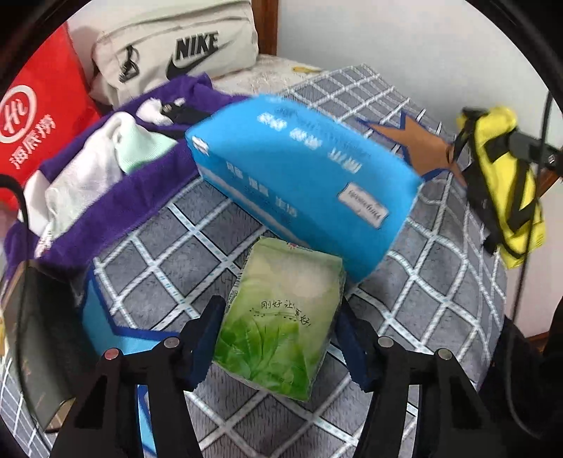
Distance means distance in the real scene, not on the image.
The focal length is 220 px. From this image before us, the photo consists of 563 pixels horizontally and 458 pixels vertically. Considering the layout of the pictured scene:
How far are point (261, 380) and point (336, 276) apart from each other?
0.213 feet

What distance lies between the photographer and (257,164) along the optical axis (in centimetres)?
11.8

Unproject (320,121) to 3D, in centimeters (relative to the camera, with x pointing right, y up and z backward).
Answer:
(3.0, 8.8, -13.4)

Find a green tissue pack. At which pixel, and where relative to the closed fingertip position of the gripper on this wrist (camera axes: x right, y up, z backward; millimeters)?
(281, 317), offset (2, -1, 28)

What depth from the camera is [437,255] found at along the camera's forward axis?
147mm

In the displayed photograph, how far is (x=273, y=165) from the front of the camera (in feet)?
0.38

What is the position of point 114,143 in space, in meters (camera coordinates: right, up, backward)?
(-0.176, 0.109, -0.164)

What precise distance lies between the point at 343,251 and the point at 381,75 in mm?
440

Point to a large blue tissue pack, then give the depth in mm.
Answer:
(302, 176), 112 mm

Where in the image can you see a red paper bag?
(35, 120)

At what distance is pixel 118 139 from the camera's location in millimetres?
163

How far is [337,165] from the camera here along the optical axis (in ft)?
0.37

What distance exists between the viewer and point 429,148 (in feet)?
0.71

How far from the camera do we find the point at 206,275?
14.6 centimetres

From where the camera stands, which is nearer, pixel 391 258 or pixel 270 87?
pixel 391 258

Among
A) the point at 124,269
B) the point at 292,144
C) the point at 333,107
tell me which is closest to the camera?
the point at 292,144

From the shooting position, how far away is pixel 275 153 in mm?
119

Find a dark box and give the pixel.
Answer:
(31, 335)

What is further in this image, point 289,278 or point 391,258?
point 391,258

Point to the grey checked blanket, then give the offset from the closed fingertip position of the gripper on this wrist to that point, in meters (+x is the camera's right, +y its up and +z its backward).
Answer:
[439, 282], offset (0.135, 0.004, -0.010)

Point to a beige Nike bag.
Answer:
[176,53]

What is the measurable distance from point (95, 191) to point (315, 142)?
216mm

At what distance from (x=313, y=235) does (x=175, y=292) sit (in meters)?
0.10
